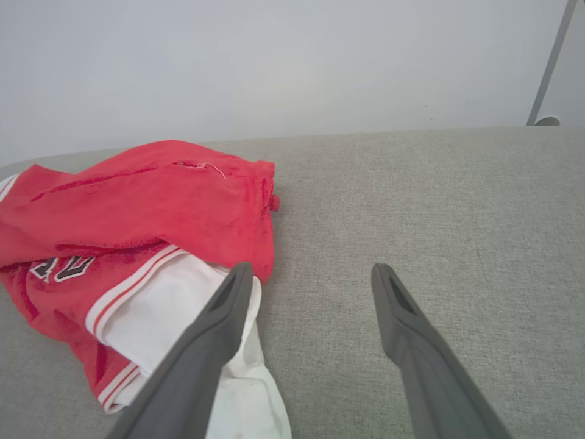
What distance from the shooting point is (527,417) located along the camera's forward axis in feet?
0.470

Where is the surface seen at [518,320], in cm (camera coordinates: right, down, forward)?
(13.6, 6.1, 17.4)

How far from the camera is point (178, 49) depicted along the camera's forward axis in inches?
20.11

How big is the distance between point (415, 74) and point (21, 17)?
26.85 inches

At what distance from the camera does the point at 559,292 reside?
0.180 metres

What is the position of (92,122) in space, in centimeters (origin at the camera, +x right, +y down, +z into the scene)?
(-42.6, -20.7, 66.3)

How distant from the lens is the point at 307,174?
0.312 m

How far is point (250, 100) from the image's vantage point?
54.9 centimetres

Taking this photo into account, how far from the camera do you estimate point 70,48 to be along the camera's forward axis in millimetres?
551

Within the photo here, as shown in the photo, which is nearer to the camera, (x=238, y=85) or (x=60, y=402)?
(x=60, y=402)

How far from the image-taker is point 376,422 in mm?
157

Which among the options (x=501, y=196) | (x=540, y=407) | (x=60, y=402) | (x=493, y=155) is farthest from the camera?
(x=493, y=155)

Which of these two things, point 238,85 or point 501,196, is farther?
point 238,85

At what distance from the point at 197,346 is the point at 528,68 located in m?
0.560

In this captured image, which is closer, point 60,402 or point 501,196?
point 60,402

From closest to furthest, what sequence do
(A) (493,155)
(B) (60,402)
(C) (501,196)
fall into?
(B) (60,402) < (C) (501,196) < (A) (493,155)

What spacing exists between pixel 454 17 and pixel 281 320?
0.455 m

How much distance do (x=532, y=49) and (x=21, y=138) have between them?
104.9 cm

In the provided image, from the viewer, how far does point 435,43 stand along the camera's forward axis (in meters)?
0.422

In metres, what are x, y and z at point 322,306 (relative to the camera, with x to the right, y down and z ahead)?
(0.021, 0.059, 0.204)

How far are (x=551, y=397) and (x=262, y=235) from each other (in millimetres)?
188

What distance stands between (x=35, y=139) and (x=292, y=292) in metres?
0.842

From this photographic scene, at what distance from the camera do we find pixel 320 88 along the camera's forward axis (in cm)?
50.5
